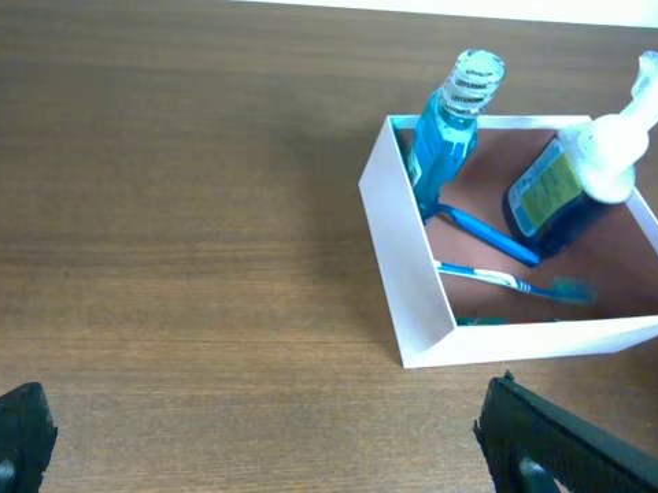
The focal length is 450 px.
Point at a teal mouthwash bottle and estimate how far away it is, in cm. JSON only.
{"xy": [443, 145], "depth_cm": 31.4}
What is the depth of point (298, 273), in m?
0.40
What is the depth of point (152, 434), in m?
0.32
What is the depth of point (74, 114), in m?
0.47
